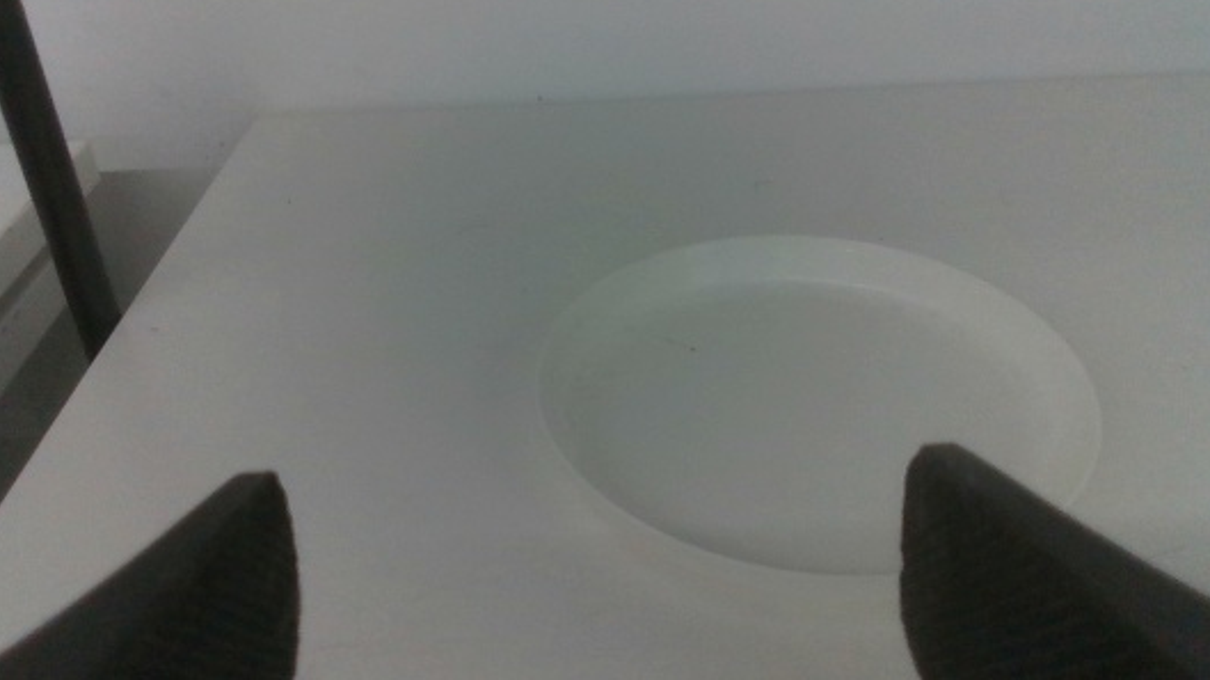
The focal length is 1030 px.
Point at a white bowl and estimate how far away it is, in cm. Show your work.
Position in the image: (820, 399)
Edge pixels: (543, 405), (1099, 405)
Size in pixels = 1099 - 543 = 556 px
Physical size ≈ 18.8 cm
Distance = focal length * physical size / size in pixels = 1030 * 18.8 / 556 = 34.8 cm
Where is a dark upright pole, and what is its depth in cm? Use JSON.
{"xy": [17, 97], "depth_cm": 38.9}
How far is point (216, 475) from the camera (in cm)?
35.9
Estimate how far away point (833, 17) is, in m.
0.605
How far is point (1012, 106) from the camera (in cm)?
61.0
